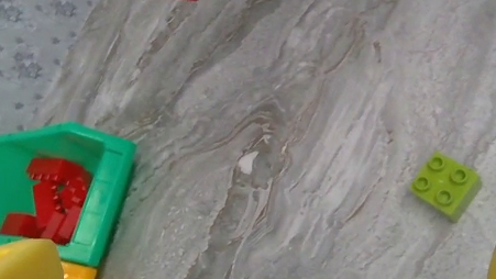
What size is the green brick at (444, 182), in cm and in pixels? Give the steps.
Actual size ~ 3.5 cm
Edges: (422, 167), (470, 201)
Size in pixels = sqrt((470 - 422)**2 + (201 - 167)**2) = 59 px
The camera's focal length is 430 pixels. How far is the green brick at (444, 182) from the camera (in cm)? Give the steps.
Depth = focal length * actual size / size in pixels = 430 * 3.5 / 59 = 25.5 cm
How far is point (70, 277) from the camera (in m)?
0.367
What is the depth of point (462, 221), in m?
0.273
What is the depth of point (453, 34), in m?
0.339
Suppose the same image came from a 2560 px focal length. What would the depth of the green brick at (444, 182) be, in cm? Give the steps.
Depth = focal length * actual size / size in pixels = 2560 * 3.5 / 59 = 151.9 cm
